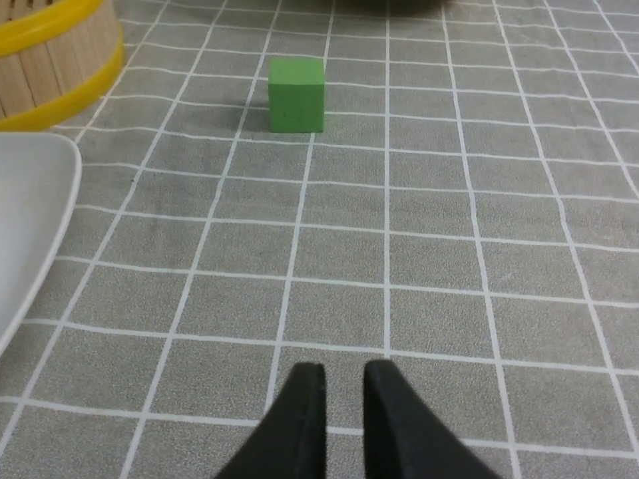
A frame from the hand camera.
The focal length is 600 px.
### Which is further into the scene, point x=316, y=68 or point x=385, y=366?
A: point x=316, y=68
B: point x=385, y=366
A

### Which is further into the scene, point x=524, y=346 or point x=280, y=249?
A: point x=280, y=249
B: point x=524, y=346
A

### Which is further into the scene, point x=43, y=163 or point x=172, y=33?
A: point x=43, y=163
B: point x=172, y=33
B

